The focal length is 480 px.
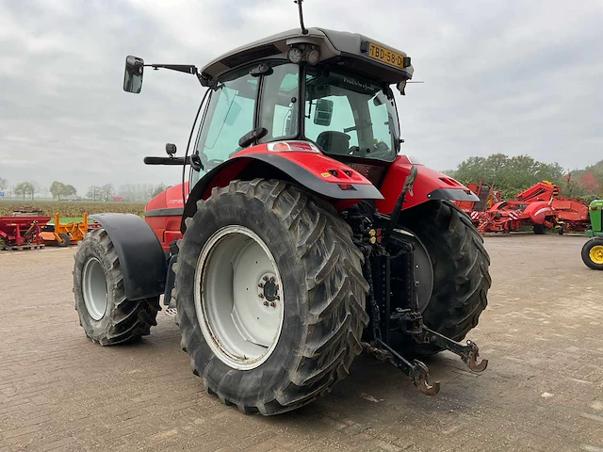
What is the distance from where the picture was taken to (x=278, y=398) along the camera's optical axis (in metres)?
2.67

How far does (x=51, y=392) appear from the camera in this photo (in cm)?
331

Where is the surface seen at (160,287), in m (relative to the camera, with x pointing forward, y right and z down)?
(4.32, -1.27, 0.56)

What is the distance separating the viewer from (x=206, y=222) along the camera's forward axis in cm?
323

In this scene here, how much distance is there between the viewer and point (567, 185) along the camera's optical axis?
1272 inches

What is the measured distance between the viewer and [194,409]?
3016mm

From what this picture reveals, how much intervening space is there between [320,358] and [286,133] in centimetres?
157

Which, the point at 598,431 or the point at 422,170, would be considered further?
the point at 422,170

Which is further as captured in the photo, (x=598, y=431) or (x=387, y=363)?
(x=387, y=363)

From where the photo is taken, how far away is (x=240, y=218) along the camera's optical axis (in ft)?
9.84

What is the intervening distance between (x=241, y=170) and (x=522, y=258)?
11.2 metres

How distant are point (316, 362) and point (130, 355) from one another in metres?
2.30

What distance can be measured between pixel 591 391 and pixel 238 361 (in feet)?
8.11

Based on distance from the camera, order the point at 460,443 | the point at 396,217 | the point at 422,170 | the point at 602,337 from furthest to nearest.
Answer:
the point at 602,337, the point at 422,170, the point at 396,217, the point at 460,443

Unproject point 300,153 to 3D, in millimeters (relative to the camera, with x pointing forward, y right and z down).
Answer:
(2963, -9, -445)

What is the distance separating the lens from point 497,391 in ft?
11.0

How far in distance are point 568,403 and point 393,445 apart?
1409mm

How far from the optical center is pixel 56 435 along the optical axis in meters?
2.66

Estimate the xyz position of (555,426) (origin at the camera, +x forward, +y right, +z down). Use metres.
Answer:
(2.80, 1.48, 1.17)

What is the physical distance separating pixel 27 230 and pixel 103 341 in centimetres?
1341

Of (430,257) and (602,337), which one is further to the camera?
(602,337)

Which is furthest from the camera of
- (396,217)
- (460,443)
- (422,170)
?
(422,170)

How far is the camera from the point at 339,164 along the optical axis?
9.54ft
